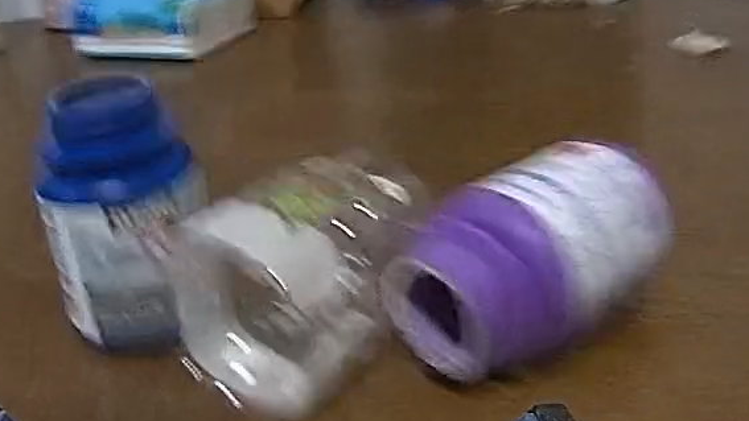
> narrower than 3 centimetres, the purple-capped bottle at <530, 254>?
no
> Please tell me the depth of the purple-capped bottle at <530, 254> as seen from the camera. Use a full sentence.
Along the camera's viewing axis, the purple-capped bottle at <530, 254> is 24.7 centimetres out.
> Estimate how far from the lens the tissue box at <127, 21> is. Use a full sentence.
The distance between the lens and the tissue box at <127, 21> is 69.1 centimetres.
